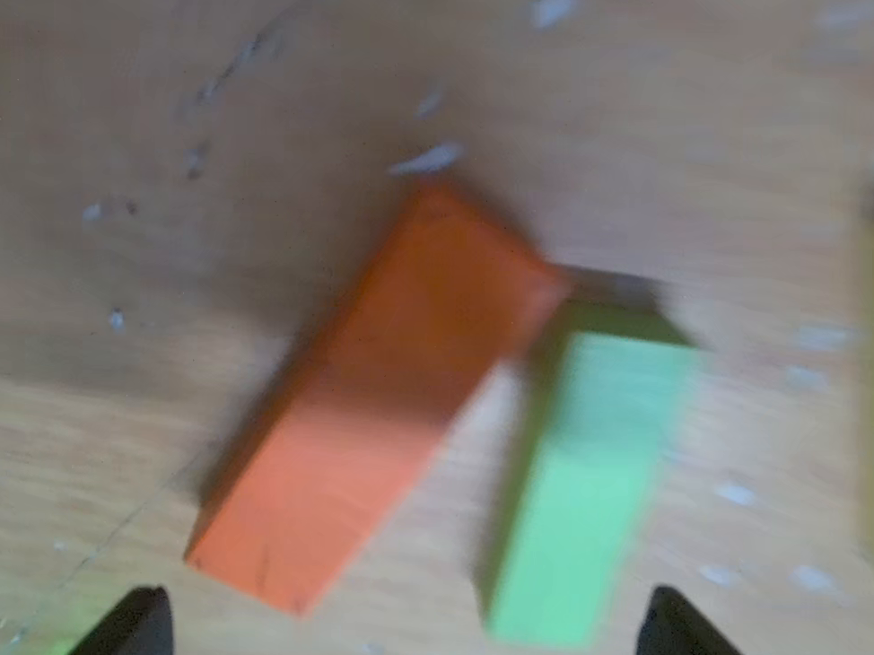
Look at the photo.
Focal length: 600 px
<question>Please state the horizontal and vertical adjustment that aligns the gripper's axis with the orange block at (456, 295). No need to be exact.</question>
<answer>Move 0.01 m right and 0.04 m up.</answer>
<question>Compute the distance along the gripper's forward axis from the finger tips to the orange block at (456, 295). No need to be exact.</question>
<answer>About 0.03 m along the axis.</answer>
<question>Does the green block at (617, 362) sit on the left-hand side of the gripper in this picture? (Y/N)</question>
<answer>N.</answer>
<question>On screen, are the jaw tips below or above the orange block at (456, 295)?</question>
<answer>In the photo, the jaw tips are below the orange block at (456, 295).</answer>
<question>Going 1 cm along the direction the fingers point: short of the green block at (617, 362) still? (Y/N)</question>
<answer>Y.</answer>
